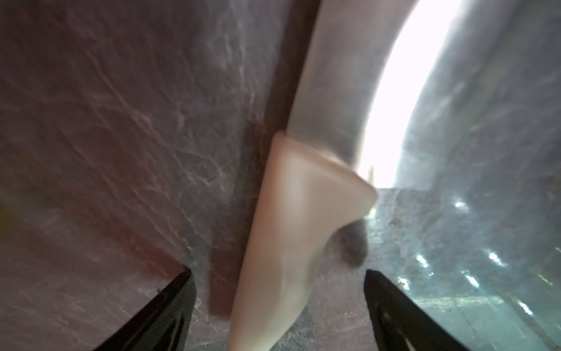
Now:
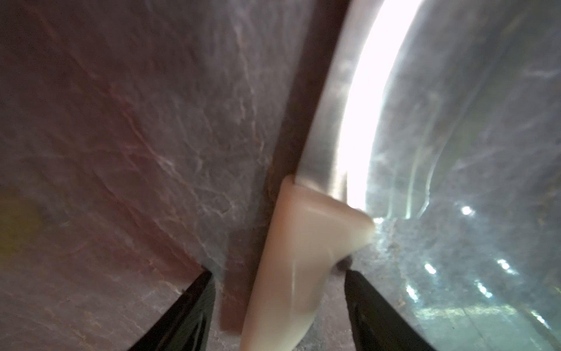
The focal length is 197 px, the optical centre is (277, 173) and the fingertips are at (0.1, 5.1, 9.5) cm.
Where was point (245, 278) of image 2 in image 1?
[236, 257]
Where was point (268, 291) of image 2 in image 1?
[258, 267]
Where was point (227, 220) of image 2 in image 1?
[215, 191]
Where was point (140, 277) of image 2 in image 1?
[122, 256]
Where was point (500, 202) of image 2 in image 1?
[511, 172]
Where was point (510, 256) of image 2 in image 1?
[514, 234]
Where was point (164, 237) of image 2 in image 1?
[145, 210]
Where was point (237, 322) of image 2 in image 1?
[228, 306]
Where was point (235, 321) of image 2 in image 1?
[226, 304]
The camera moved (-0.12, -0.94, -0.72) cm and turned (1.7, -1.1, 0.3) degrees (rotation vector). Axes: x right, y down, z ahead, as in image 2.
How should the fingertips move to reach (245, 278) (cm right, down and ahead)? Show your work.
Same point in image 1: (236, 257)
Lens distortion: small, but non-square pixels can throw off triangulation
Depth by eye ~ 10.0 cm
Right of the camera ~ -1.6 cm
Down from the camera ~ 5.0 cm
From the fingertips = (right, down, depth) - fingertips = (-1.6, 5.0, 10.0) - (0.1, 5.1, 9.5) = (-1.7, -0.1, 0.5) cm
Would the fingertips close on that exact spot? yes
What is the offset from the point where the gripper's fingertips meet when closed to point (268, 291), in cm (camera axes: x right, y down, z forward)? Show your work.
Same point in image 1: (258, 267)
Lens distortion: small, but non-square pixels can throw off triangulation
Depth by eye ~ 7.2 cm
Right of the camera ~ -0.3 cm
Down from the camera ~ 4.0 cm
From the fingertips = (right, down, depth) - fingertips = (-0.3, 4.0, 7.2) - (0.1, 5.1, 9.5) = (-0.4, -1.1, -2.3) cm
Would the fingertips close on that exact spot? no
